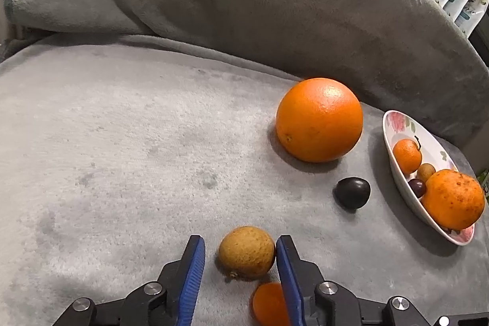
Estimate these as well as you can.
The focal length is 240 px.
The span of the brown round longan from edge to edge is 2.8cm.
Between the brown round longan and the floral bowl, the one closer to the camera is the brown round longan.
The distance from the camera to the small orange kumquat comes out to 10.3cm.
Taking depth into account, the floral bowl seen at (432, 144) and the brown round longan seen at (246, 253) are 31.7cm apart.
